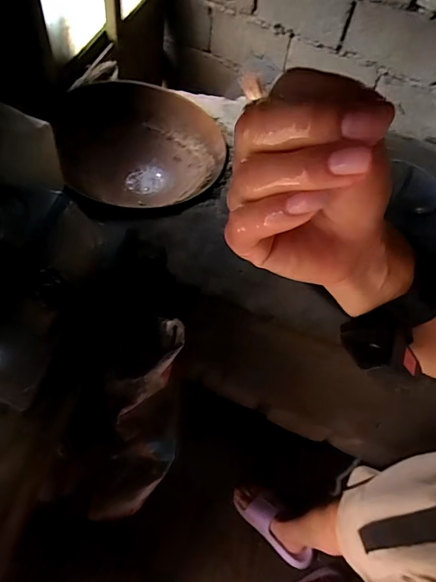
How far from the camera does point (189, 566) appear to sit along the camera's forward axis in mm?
1203

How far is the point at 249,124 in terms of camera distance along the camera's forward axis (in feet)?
0.523

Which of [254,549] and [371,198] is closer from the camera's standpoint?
[371,198]

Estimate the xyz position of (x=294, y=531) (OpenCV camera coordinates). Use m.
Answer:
(0.210, 0.661, 1.101)

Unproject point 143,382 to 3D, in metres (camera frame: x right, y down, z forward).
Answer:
(-0.122, 0.150, 0.653)

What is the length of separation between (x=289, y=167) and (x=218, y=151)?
1.048 meters

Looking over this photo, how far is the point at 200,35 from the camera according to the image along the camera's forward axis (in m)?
1.978

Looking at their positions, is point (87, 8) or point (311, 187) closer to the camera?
point (311, 187)

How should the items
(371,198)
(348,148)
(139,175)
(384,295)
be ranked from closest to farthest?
1. (348,148)
2. (371,198)
3. (384,295)
4. (139,175)

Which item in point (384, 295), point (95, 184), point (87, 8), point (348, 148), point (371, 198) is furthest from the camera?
point (87, 8)

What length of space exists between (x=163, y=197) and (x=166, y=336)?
1.818ft

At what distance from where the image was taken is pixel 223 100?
129.4 centimetres

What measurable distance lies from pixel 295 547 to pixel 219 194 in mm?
1012

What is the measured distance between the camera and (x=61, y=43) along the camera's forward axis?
1.170 metres

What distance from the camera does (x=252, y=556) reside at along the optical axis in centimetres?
123.5

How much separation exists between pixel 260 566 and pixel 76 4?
1.948 m

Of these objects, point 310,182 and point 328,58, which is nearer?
point 310,182

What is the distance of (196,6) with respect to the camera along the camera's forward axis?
6.047 ft

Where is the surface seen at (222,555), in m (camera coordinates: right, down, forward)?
(0.012, 0.813, 1.229)

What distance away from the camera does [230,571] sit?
3.966 feet

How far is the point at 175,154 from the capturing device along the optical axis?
1.225m

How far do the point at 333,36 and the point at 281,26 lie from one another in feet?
0.753

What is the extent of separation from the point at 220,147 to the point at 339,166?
1.063 metres
